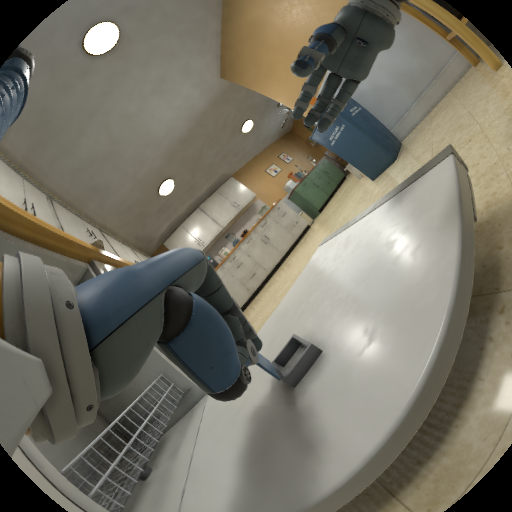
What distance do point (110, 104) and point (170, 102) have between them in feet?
2.626

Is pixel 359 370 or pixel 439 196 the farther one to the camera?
pixel 439 196

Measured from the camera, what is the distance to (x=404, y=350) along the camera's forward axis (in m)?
0.111

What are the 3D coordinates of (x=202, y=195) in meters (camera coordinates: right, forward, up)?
(-1.241, 4.172, 1.403)

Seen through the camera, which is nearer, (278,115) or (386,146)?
(386,146)

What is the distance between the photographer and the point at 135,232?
293.0cm

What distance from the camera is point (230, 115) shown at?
2.722m

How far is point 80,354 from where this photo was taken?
41 mm

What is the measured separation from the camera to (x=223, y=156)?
11.960 ft

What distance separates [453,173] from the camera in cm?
14.4

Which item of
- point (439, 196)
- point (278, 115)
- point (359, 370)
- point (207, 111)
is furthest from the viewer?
point (278, 115)

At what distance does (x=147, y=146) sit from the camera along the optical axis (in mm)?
1905

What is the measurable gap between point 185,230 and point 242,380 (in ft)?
13.352

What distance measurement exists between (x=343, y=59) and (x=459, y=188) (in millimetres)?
292

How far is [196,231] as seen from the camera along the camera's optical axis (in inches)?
152.81

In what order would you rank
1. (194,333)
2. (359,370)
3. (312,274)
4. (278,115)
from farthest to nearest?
(278,115)
(312,274)
(359,370)
(194,333)

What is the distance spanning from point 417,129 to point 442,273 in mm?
1729

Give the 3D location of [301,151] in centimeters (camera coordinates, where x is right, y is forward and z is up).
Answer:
(139.2, 514.8, 319.8)

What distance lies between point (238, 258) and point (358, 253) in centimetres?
328.1

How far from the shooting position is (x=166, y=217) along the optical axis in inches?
138.79

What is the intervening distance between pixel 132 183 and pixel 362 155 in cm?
274.0

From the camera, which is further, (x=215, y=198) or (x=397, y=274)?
(x=215, y=198)

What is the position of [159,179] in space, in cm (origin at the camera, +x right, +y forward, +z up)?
(-151.8, 258.4, 120.4)
